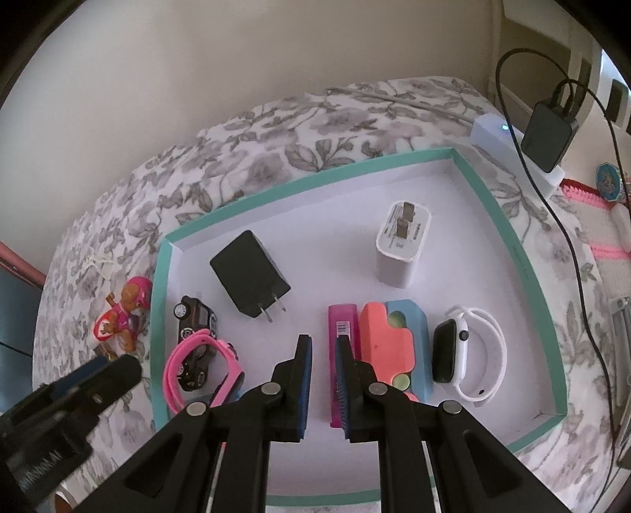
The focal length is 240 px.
Q: What depth does the camera see the surface at (x=226, y=79) at, in cm? Answer in a sentence.
A: Measured from the camera, the surface at (x=226, y=79) is 30.1 cm away.
Q: Please compute the straight-line distance between the surface at (x=133, y=373) and the surface at (x=226, y=79). Give it in cm. Answer in a sentence.
A: Going straight from the surface at (x=133, y=373) to the surface at (x=226, y=79) covers 45.9 cm.
Q: Camera-to-surface at (x=133, y=373) range, in cm? Answer in a sentence.
A: The distance from the camera to the surface at (x=133, y=373) comes out to 9.7 cm.
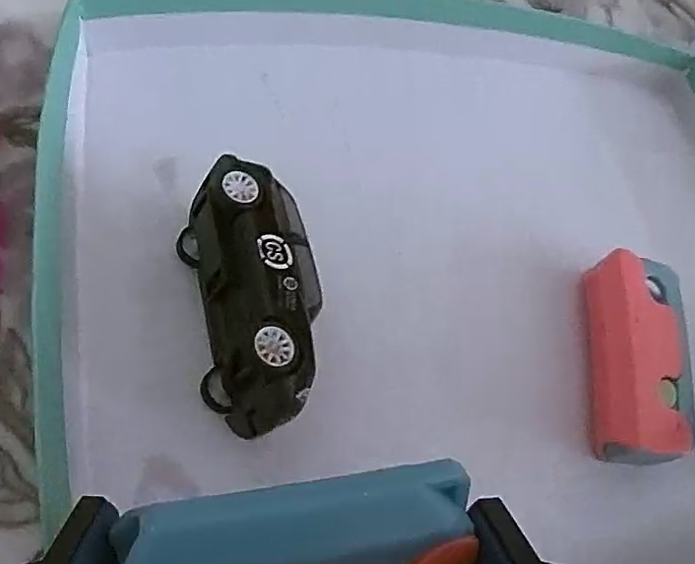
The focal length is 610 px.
Q: What depth does the camera see the surface at (x=190, y=255) at, in cm? Answer in a sentence.
A: Measured from the camera, the surface at (x=190, y=255) is 16.9 cm away.
Q: Please compute the straight-line distance between the surface at (x=0, y=365) and the surface at (x=559, y=74). Give it in cm. Answer in a sentence.
A: Going straight from the surface at (x=0, y=365) to the surface at (x=559, y=74) covers 25.2 cm.
Q: Camera-to-surface at (x=0, y=365) range, in cm? Answer in a sentence.
A: The distance from the camera to the surface at (x=0, y=365) comes out to 14.9 cm.
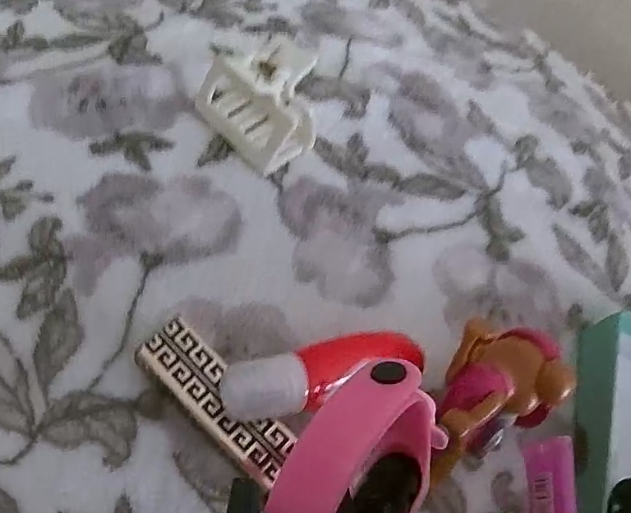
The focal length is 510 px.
Q: What depth does the camera see the surface at (x=364, y=266) at, in cm? Answer in a sentence.
A: Measured from the camera, the surface at (x=364, y=266) is 21.2 cm away.
Q: Please compute the straight-line distance between the surface at (x=364, y=266) and the surface at (x=591, y=353). Give it in cm. Answer in a sentence.
A: Going straight from the surface at (x=364, y=266) to the surface at (x=591, y=353) covers 11.9 cm.
Q: Camera-to-surface at (x=358, y=471) range, in cm? Answer in a sentence.
A: The distance from the camera to the surface at (x=358, y=471) comes out to 9.1 cm.
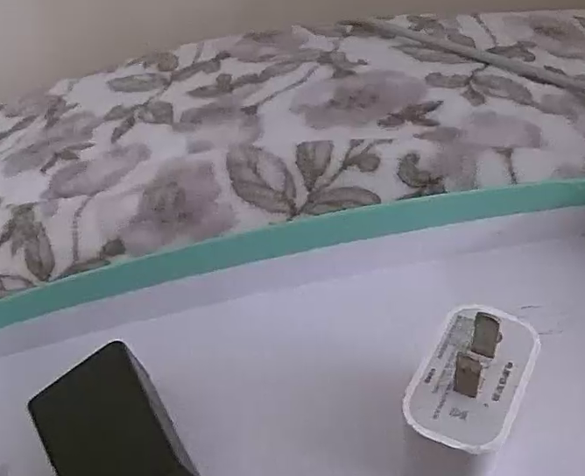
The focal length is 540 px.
Q: What depth does the camera see the surface at (x=479, y=455) at, in cm? Answer in a sentence.
A: Measured from the camera, the surface at (x=479, y=455) is 11.1 cm away.
Q: Please compute the straight-line distance between the surface at (x=560, y=358) and the surface at (x=550, y=256). Give it in cm. Answer in a sentence.
A: Going straight from the surface at (x=560, y=358) to the surface at (x=550, y=256) covers 4.7 cm.
Q: Camera-to-surface at (x=250, y=98) range, in cm? Answer in a sentence.
A: The distance from the camera to the surface at (x=250, y=98) comes out to 32.1 cm.
